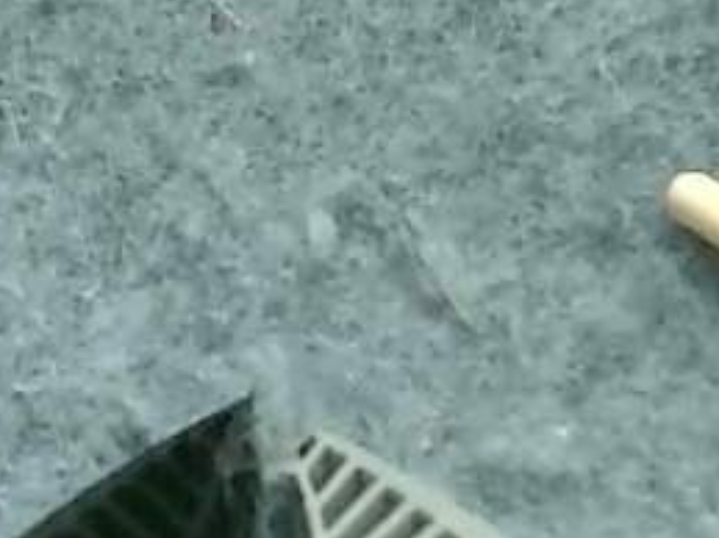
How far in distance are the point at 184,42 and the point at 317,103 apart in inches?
0.73

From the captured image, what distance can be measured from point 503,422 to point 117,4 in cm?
6.9

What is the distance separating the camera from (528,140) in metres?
0.143

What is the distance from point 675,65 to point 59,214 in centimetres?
7.5

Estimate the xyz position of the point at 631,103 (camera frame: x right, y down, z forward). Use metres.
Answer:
(0.031, -0.019, 0.142)

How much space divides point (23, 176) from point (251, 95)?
0.030m

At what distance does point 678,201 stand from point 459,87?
28mm

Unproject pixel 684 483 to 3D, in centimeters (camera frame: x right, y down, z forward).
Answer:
(3.5, 2.3, 13.7)

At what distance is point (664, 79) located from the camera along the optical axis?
142 mm

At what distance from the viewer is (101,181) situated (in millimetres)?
151

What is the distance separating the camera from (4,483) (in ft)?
0.490

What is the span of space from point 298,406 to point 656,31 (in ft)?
0.194

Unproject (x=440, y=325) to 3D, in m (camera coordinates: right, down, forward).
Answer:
(0.009, 0.006, 0.143)

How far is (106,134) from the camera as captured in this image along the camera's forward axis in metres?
0.152

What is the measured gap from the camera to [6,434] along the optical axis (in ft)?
0.492

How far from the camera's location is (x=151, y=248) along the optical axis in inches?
5.87

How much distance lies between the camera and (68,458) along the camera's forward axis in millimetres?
149

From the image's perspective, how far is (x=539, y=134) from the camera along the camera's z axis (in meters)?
0.143
